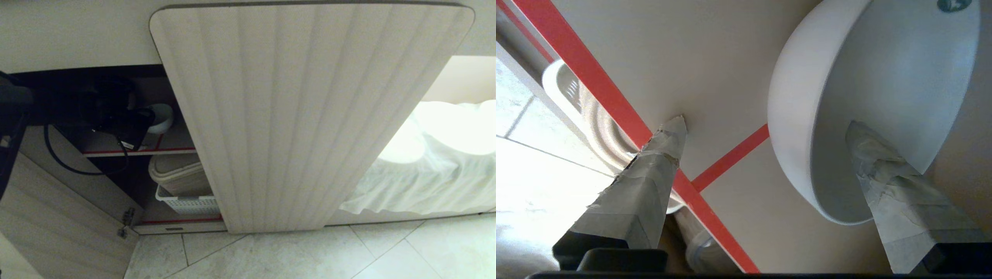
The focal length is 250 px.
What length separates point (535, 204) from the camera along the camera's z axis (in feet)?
1.844

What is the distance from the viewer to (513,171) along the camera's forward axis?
1.697 ft

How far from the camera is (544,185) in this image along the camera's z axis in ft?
1.816

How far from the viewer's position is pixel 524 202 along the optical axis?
54.8 centimetres

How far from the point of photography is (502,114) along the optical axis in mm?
478

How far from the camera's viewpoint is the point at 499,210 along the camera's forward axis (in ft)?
1.768

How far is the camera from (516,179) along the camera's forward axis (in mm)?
523

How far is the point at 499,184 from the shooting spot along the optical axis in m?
0.512
